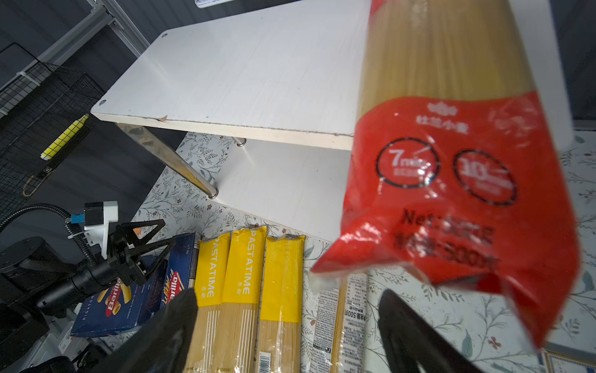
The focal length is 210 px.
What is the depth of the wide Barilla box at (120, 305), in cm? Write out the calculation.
Physical size ~ 21.9 cm
Opposite edges: (73, 325), (161, 290)
Size in the image = sqrt((161 - 73)**2 + (325 - 290)**2) = 95 px
Depth = focal length * physical size / size in the image = 210 * 21.9 / 95 = 48.4 cm
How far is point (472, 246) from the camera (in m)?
0.063
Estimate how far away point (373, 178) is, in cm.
7.8
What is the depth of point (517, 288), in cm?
6.1
